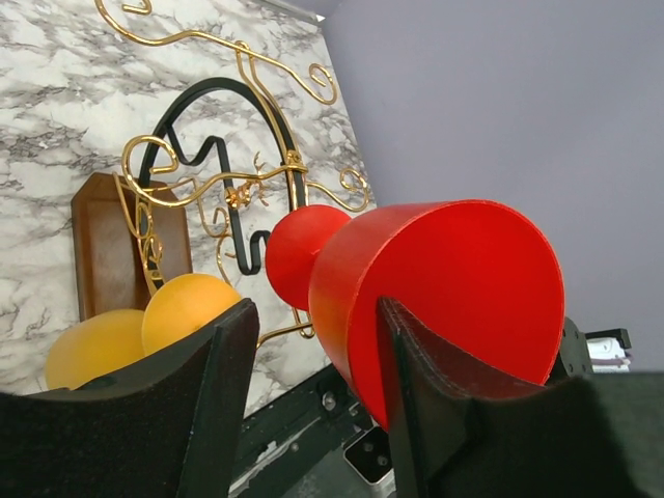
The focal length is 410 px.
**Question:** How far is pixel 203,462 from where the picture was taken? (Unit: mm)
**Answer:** 84 mm.

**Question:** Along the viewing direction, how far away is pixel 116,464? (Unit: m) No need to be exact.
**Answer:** 0.06 m.

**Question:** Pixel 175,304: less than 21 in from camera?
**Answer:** Yes.

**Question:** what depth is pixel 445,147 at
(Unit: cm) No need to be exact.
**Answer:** 87 cm.

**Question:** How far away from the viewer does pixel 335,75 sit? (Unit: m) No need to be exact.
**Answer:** 0.99 m.

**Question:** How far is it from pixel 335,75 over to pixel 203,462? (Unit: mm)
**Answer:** 1024 mm.

